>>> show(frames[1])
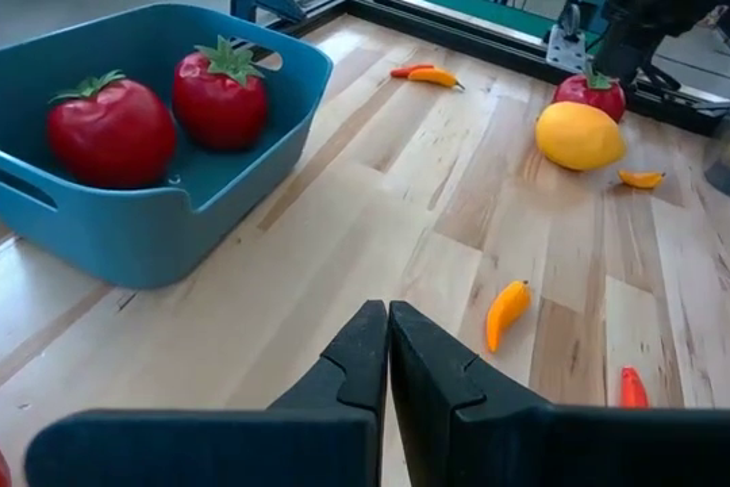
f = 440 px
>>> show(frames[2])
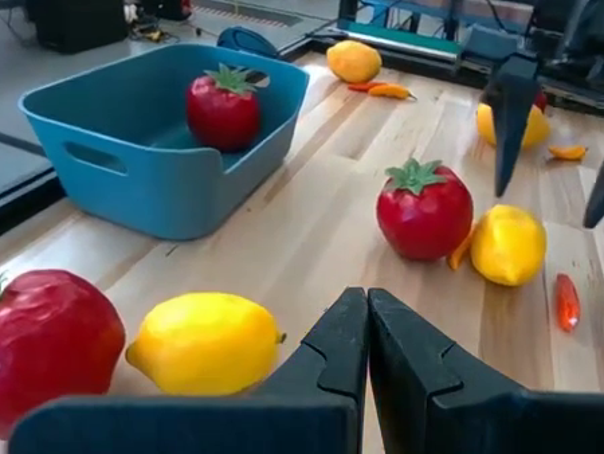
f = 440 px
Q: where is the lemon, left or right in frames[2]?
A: Left
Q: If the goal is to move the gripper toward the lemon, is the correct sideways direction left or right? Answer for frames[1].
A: Right
